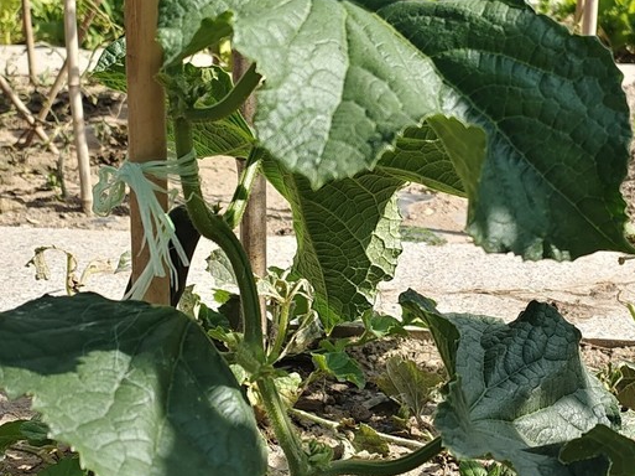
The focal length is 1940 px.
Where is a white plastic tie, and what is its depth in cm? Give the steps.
Position in the image: (147, 212)
Edges: (131, 161), (171, 283)
Size in the image = √((171 − 131)² + (283 − 161)²) = 128 px
True size ≈ 6.3 cm
Depth = focal length × true size / size in the image = 1940 × 6.3 / 128 = 95.5 cm
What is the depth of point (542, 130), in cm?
88.6
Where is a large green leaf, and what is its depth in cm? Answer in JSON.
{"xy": [381, 99], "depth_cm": 85.0}
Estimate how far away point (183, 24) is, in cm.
84.8
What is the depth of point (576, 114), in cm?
89.0
